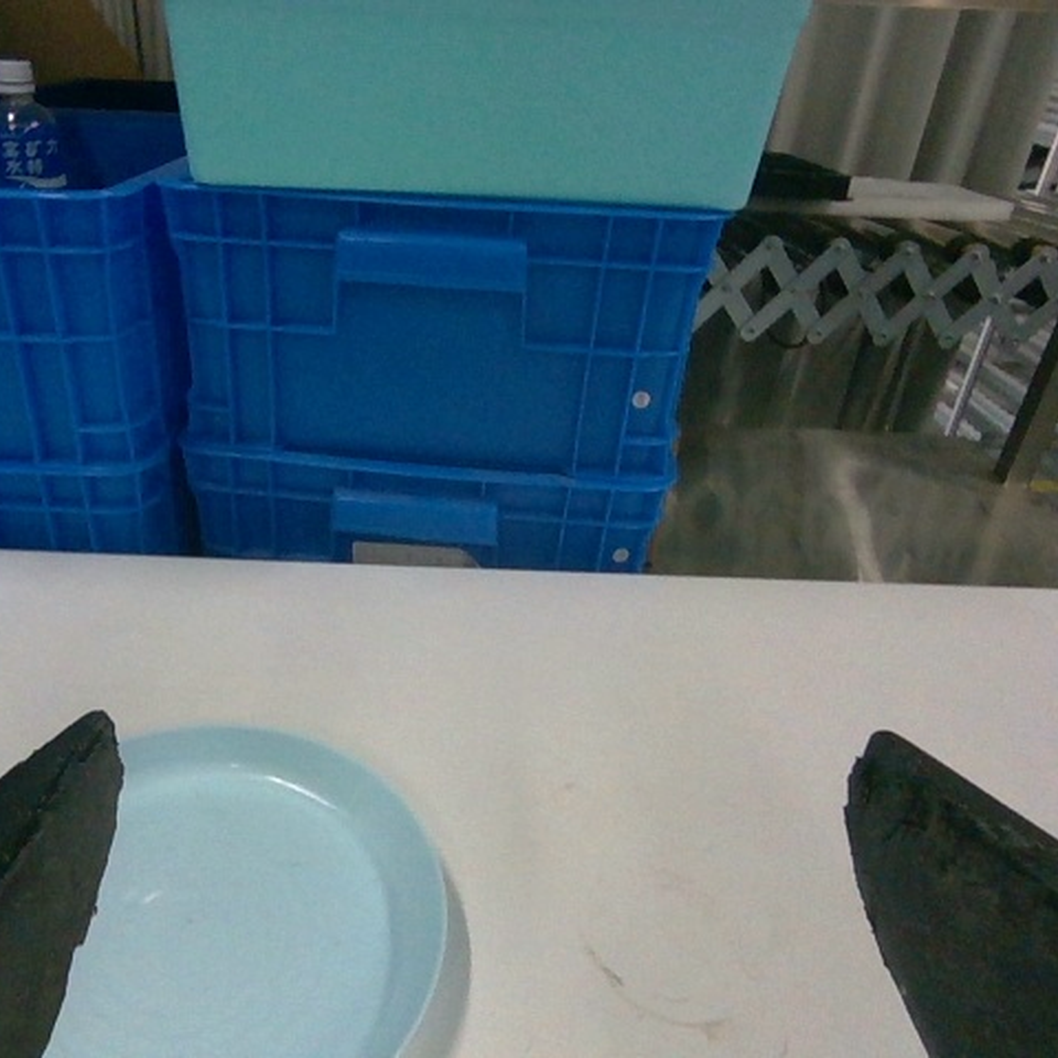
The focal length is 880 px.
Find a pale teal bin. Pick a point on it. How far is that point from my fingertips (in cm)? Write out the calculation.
Where the fingertips would meet: at (481, 750), depth ≈ 10.1 cm
Pale teal bin: at (479, 91), depth ≈ 43.6 cm
Forward = object depth − fingertip depth = 43.6 − 10.1 = 33.5 cm
Right of the fingertips ≈ 2.9 cm
Down from the fingertips ≈ -25.3 cm
Distance = √(forward² + right² + down²) = √(33.5² + 2.9² + (-25.3)²) = 42.1 cm
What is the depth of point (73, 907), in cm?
8.9
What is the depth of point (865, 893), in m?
0.10
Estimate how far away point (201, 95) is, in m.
0.45
